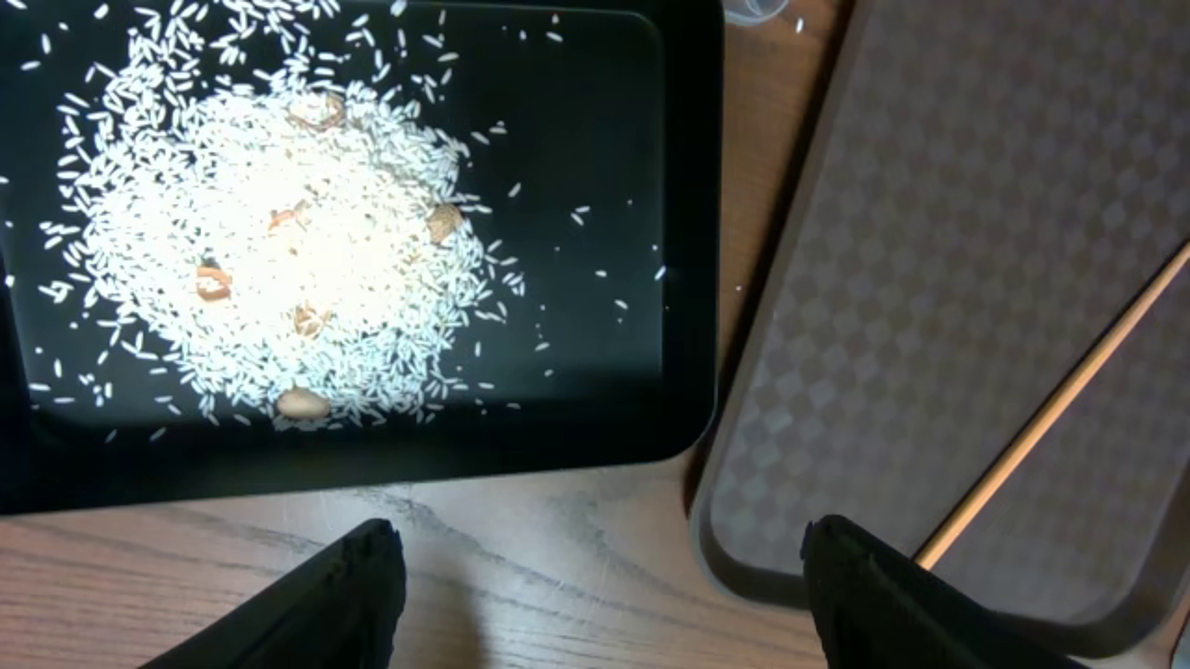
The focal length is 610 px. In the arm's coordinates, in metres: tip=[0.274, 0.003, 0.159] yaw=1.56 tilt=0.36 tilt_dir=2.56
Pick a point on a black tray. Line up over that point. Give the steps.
Black tray: pixel (605, 99)
Spot straight below the gripper: (519, 355)
Offset right in the image: about 0.035 m
Offset up in the image: about 0.105 m
Image right, in the arm's axes = (cos(yaw), sin(yaw)) = (cos(1.56), sin(1.56)) = (0.011, 1.000)
Image up, in the arm's axes = (-sin(yaw), cos(yaw)) = (-1.000, 0.011)
Move = offset right * image right + offset up * image up = 0.035 * (0.011, 1.000) + 0.105 * (-1.000, 0.011) = (-0.105, 0.036) m
Target = tip + move = (0.274, 0.003) + (-0.105, 0.036) = (0.169, 0.039) m
Length of the move = sqrt((-0.105)^2 + 0.036^2) = 0.111 m
Lined up to begin with (within 0.02 m)? 0.111 >= 0.02, so no
